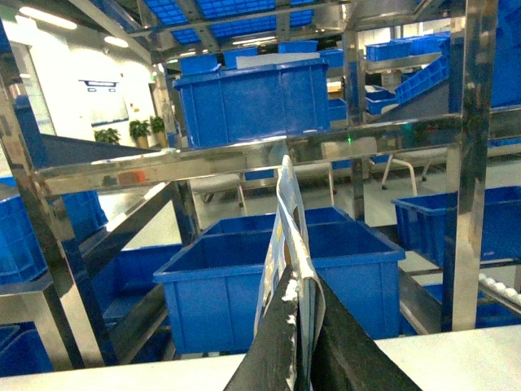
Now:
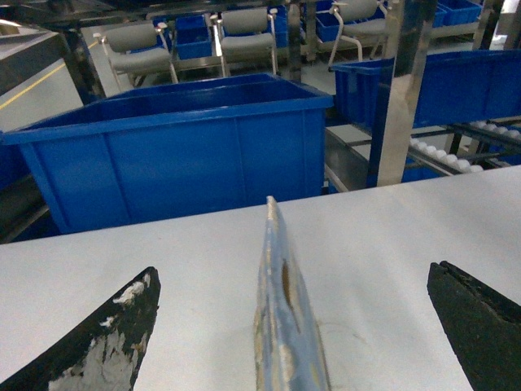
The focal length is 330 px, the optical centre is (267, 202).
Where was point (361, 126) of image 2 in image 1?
[425, 256]
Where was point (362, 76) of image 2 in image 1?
[423, 215]
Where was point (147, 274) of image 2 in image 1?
on the gripper
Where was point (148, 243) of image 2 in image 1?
hidden
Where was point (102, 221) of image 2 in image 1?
[211, 346]
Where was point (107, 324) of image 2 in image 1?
on the gripper
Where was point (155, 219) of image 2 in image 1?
hidden
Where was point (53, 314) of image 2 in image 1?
out of view
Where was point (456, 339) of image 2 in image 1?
on the gripper
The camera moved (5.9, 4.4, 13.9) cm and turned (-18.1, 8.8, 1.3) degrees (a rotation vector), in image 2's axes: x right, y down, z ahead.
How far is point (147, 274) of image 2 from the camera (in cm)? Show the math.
Same point in image 1: it moves with the camera, so can't triangulate
Estimated depth ≈ 9.2 cm
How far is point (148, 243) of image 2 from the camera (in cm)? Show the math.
Same point in image 1: hidden, so can't triangulate
Estimated depth ≈ 42.3 cm
